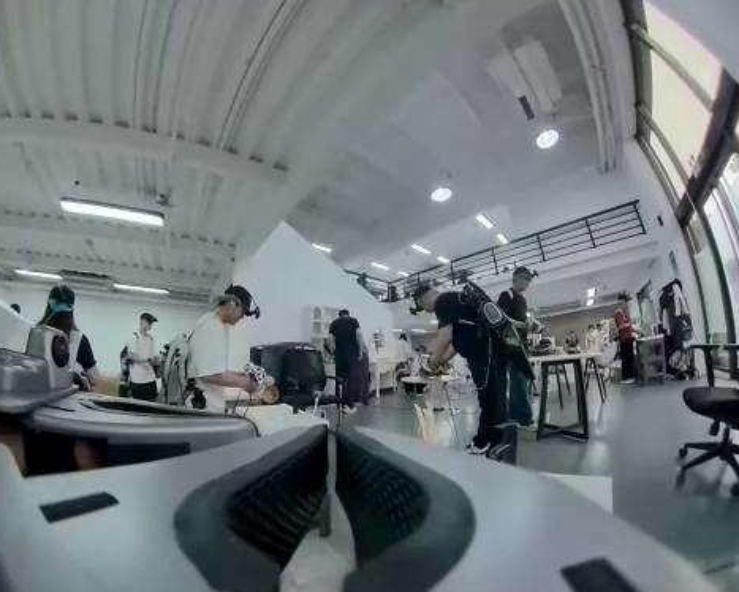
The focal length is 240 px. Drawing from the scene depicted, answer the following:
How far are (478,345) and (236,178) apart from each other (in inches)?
91.41

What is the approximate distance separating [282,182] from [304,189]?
0.230 metres

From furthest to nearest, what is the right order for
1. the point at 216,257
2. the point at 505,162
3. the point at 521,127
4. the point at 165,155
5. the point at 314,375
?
1. the point at 505,162
2. the point at 521,127
3. the point at 216,257
4. the point at 314,375
5. the point at 165,155

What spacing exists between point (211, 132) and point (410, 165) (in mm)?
5502

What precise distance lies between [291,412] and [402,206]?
23.866 ft

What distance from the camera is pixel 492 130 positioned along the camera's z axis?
15.568ft

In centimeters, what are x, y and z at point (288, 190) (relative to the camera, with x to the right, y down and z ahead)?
(-70.8, -96.7, 200.3)

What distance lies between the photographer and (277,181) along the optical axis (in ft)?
6.420

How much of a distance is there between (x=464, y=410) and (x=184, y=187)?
4531 millimetres

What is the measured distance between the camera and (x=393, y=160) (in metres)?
5.819

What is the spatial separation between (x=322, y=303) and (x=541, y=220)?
596.3cm

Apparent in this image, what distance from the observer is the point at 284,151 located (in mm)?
1810

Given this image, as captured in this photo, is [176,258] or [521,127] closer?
[176,258]

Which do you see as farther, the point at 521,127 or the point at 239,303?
the point at 521,127

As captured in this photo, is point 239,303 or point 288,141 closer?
point 239,303

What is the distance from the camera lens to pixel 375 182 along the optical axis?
6.537m

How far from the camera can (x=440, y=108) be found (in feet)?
14.331

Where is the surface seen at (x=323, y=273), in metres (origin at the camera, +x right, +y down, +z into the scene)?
(-0.939, -0.478, 4.860)

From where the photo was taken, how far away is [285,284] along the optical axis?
4.067m

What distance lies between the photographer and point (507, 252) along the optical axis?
6.261 meters

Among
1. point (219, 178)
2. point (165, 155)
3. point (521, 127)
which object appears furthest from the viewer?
point (521, 127)

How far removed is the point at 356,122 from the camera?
56.28 inches

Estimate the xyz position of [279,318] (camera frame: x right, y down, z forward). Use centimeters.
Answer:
(-149.7, 37.8, 378.0)
